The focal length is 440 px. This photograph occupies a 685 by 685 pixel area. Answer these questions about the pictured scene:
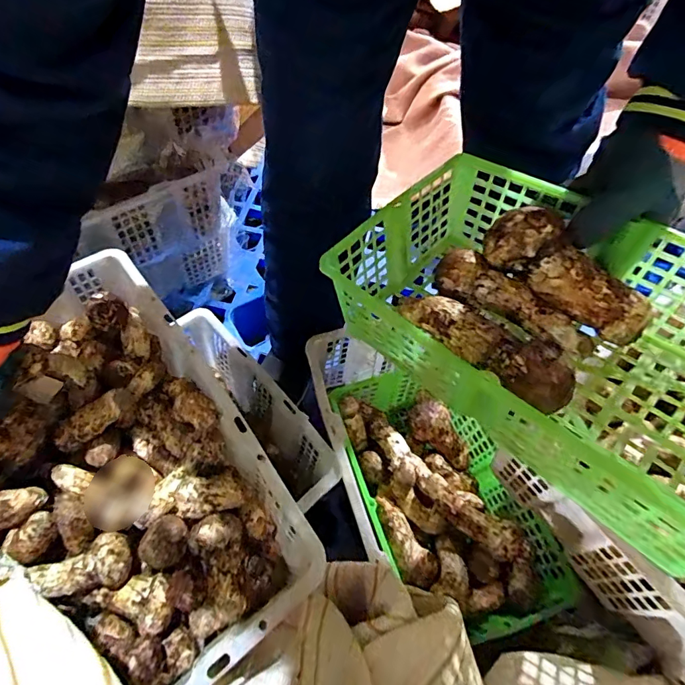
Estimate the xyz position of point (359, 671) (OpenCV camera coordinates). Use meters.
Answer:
(0.008, 0.236, 0.351)

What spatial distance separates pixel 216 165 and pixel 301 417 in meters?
0.422

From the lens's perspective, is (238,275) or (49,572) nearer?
(49,572)

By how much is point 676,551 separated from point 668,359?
0.186 meters

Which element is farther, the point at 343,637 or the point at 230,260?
the point at 230,260

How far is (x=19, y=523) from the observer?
42.4 cm

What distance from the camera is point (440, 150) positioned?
1.005 meters

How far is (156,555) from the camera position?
422mm

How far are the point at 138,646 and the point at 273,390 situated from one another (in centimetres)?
32.7

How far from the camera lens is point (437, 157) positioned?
1008mm

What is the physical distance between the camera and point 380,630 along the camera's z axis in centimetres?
37.4

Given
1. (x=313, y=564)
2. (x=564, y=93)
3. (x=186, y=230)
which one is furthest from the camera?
(x=186, y=230)

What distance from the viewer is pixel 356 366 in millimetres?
775

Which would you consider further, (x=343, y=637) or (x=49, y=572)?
(x=49, y=572)

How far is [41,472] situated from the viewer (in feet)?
1.597

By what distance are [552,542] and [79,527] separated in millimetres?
569

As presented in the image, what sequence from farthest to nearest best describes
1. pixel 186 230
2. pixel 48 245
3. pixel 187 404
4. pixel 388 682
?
pixel 186 230 → pixel 187 404 → pixel 388 682 → pixel 48 245

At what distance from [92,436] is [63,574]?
131 mm

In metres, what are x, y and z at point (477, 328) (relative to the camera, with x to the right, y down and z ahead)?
(0.109, -0.015, 0.387)

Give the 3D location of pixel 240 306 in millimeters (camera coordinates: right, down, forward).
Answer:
(-222, -82, 905)

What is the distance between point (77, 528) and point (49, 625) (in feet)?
0.553

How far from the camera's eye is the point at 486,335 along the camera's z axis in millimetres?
383

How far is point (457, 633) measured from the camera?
0.400 meters
